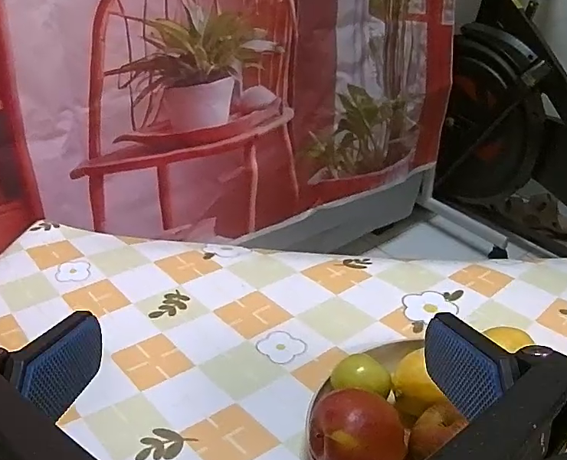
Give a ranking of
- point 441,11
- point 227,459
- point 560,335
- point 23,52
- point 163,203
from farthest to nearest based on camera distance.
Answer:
point 441,11, point 163,203, point 23,52, point 560,335, point 227,459

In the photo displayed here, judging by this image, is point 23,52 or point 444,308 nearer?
point 444,308

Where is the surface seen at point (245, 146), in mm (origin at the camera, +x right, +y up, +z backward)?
(-73, 160, -1094)

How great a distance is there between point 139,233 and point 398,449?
2.518 feet

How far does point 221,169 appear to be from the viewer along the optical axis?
1081 millimetres

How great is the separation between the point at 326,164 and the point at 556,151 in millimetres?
620

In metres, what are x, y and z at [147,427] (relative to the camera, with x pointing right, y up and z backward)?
(-0.106, -0.158, -0.428)

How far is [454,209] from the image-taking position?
60.52 inches

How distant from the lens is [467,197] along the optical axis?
1.586 meters

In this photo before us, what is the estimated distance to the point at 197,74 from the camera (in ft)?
3.137

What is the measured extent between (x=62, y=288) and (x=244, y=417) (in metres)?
0.256

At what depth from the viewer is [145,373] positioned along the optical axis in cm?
47.9

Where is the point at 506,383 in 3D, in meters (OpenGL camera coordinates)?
(0.040, -0.028, -0.096)

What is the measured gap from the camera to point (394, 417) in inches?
14.11

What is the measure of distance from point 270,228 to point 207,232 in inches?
6.36

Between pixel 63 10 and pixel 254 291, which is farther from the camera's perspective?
pixel 63 10

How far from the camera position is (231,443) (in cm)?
41.8

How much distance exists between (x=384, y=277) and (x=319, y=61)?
0.645 m

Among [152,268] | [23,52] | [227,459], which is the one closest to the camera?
[227,459]

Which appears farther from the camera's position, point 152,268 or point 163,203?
point 163,203

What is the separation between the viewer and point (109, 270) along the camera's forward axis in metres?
0.608

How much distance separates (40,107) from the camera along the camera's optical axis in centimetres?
80.1

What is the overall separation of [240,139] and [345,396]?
77.7cm
